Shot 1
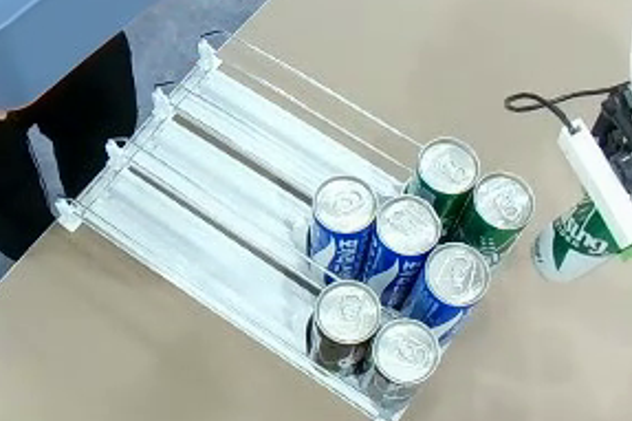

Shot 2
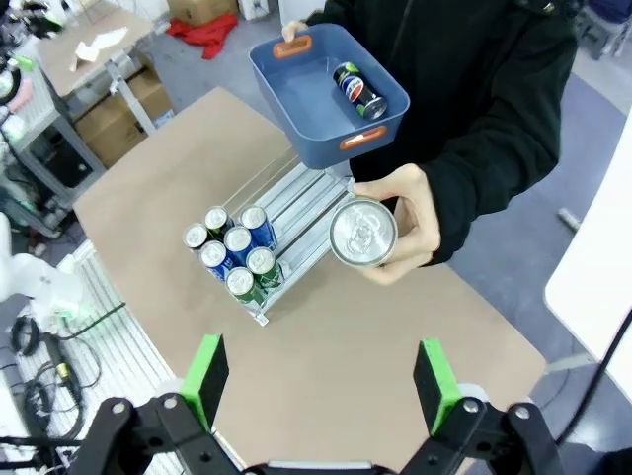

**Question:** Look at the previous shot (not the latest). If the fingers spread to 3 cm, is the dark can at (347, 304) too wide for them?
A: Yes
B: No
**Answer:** A

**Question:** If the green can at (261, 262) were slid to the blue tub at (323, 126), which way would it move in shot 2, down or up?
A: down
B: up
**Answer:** B

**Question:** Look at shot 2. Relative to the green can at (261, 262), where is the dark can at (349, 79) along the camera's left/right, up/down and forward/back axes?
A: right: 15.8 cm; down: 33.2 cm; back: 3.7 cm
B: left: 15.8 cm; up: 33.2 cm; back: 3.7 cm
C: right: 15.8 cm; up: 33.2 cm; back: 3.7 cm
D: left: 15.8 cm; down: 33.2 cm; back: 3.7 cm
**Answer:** C

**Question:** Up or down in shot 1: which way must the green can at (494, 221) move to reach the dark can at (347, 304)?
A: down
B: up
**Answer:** A

